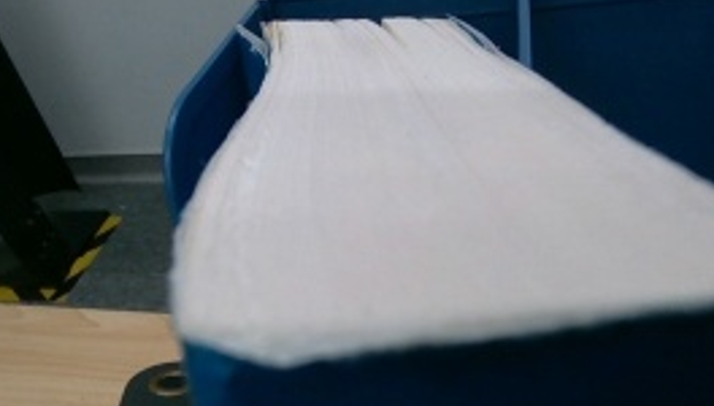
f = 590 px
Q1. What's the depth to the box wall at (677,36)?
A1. approx. 18.2cm

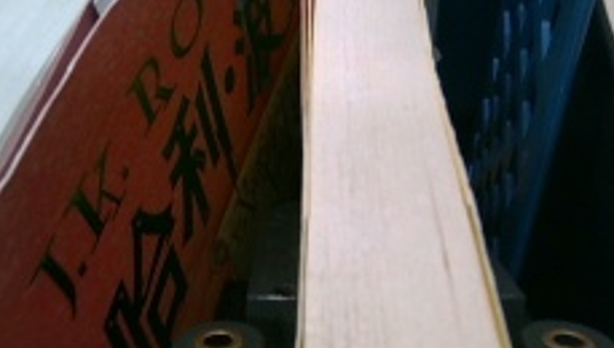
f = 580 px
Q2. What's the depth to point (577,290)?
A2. approx. 10.6cm

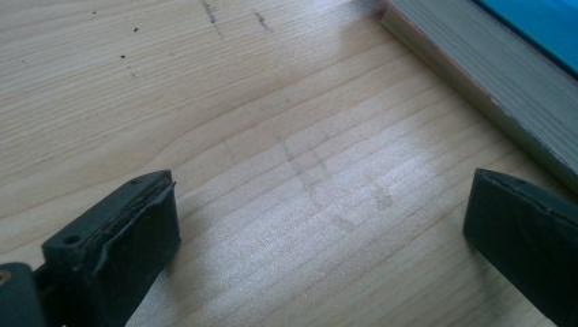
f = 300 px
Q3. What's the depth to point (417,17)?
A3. approx. 11.5cm

